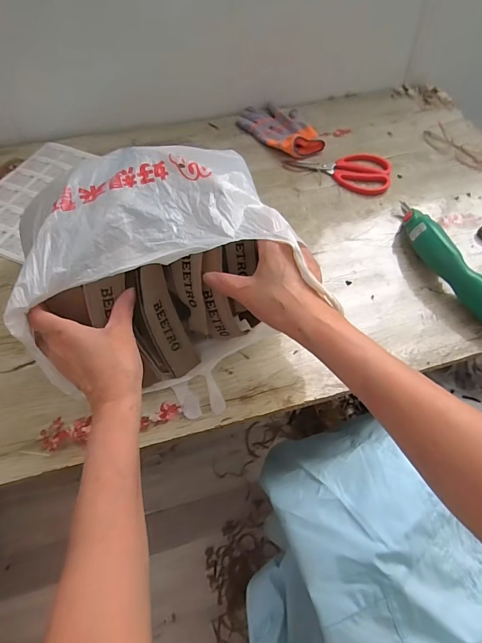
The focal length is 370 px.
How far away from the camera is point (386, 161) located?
664 millimetres

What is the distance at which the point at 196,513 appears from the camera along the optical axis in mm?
845

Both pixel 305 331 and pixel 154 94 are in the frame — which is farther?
pixel 154 94

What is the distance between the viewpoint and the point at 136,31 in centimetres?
69.2

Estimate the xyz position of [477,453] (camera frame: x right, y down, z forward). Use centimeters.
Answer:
(15.6, 8.7, 24.2)

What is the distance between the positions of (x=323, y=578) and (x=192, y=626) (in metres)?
0.58

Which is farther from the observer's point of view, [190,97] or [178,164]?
[190,97]

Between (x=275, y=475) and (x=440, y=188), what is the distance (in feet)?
1.84

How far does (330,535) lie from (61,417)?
0.31 metres

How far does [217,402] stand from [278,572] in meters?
0.20

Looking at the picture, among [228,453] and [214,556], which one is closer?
[214,556]

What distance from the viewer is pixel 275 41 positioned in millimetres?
704

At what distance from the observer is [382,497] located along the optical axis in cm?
38.8

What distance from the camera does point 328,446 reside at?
0.51 metres

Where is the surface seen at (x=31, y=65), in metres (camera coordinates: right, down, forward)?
(-0.392, -0.478, 0.687)

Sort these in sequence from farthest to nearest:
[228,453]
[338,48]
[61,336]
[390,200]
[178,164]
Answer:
[228,453] > [338,48] > [390,200] > [178,164] > [61,336]

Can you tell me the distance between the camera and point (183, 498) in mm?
858

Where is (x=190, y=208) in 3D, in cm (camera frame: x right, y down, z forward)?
(-5.1, -11.5, 37.4)

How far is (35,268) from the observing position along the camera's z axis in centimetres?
32.9

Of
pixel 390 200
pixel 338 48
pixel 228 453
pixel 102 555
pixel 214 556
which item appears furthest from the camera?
pixel 228 453

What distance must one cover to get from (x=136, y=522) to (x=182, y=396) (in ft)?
0.51

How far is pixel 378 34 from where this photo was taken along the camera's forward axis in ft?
2.36

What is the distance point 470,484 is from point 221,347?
29.2cm
